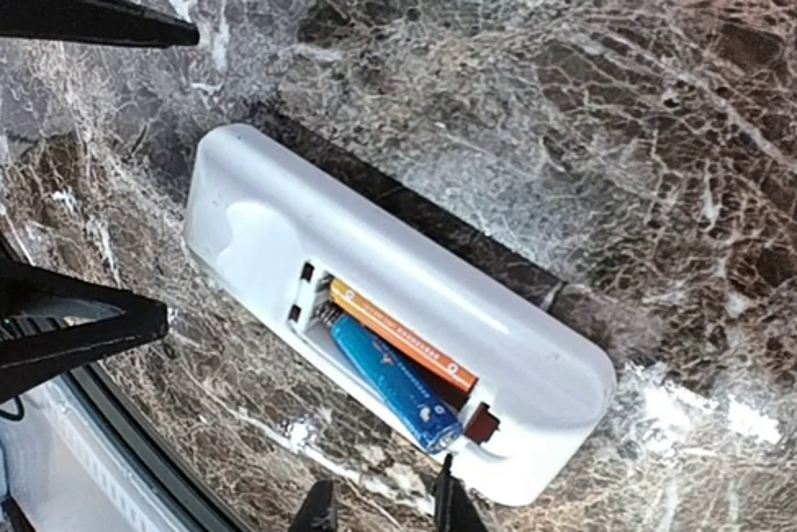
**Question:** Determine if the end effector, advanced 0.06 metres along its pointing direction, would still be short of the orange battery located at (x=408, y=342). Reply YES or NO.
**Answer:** NO.

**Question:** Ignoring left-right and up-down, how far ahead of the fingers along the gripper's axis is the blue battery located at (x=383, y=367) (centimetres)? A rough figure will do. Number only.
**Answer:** 4

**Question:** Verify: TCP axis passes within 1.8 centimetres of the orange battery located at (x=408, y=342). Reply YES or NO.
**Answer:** YES.

